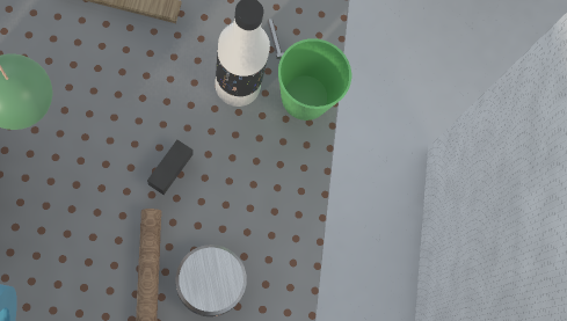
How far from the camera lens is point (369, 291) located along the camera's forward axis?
6.377 feet

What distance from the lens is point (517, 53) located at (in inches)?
84.20

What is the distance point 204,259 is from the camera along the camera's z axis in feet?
3.317

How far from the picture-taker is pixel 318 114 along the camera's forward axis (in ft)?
3.486

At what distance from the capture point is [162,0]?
1.114 m

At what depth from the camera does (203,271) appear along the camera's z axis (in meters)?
1.007

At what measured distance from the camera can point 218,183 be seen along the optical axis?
107.2 cm

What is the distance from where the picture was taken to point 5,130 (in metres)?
1.060

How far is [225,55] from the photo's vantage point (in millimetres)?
962
